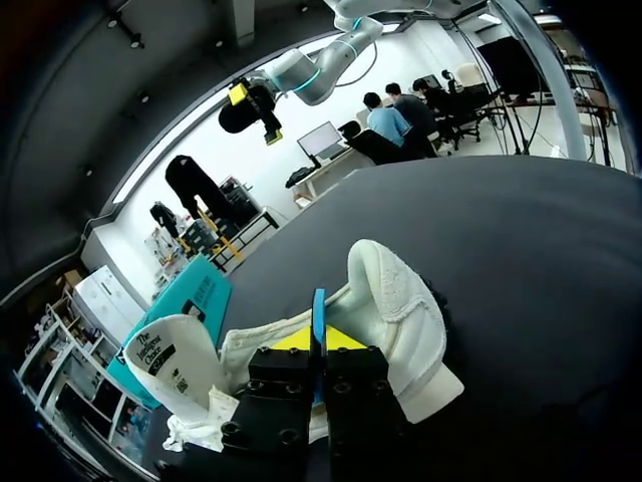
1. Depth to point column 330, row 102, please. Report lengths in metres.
about 2.783 metres
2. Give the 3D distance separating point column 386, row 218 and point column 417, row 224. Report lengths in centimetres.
about 8.6 centimetres
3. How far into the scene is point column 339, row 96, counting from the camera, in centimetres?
about 277.9 centimetres
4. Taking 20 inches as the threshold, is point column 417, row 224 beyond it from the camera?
no
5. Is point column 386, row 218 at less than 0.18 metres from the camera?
no
